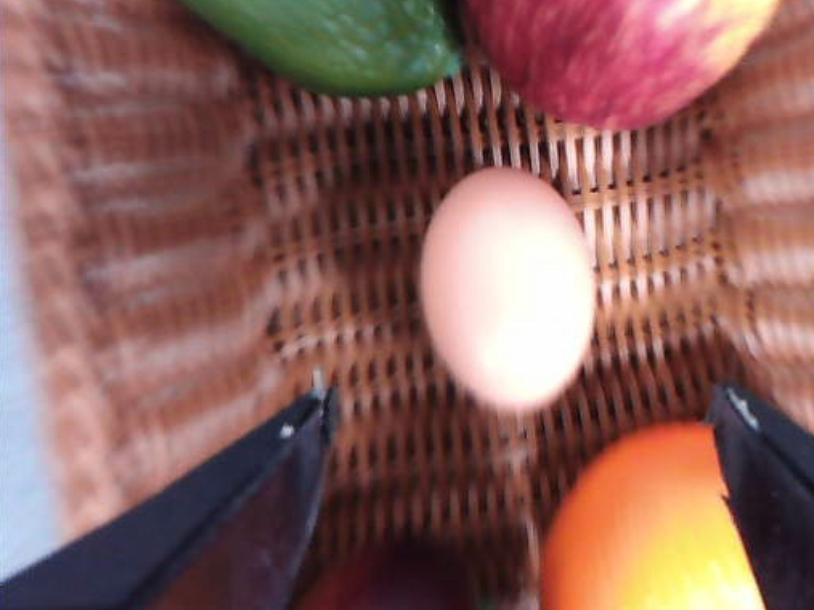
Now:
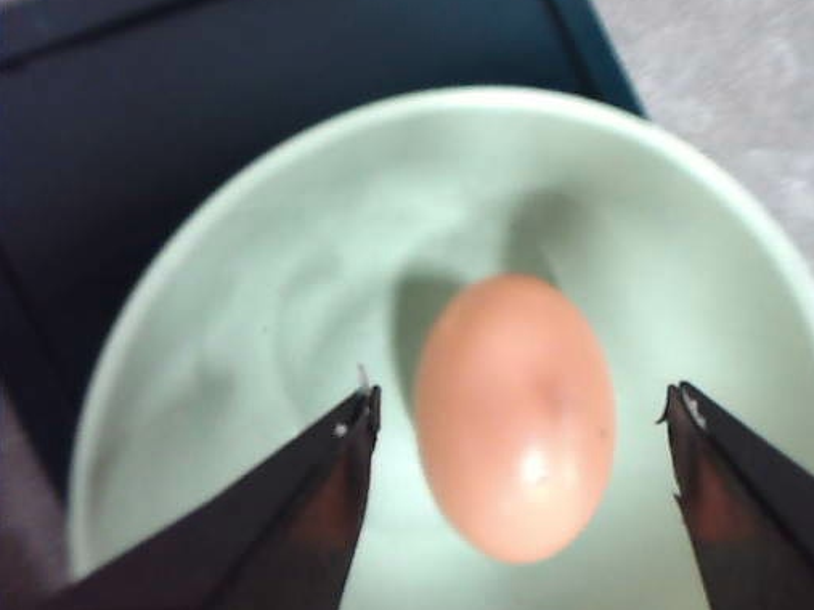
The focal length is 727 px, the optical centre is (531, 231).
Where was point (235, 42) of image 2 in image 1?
out of view
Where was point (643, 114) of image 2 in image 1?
out of view
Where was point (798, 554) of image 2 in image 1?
on the gripper
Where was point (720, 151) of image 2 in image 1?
out of view
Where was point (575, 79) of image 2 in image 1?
out of view
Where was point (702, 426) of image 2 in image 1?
on the gripper
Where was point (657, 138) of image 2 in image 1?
out of view
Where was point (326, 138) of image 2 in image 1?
out of view
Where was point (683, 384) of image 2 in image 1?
on the gripper
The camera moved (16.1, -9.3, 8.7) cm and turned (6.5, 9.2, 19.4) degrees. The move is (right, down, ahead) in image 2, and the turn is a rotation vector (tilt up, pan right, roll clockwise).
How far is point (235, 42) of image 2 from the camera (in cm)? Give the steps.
Same point in image 1: out of view, so can't triangulate
Depth ≈ 18.1 cm
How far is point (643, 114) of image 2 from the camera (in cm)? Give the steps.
Same point in image 1: out of view, so can't triangulate
Depth ≈ 20.4 cm
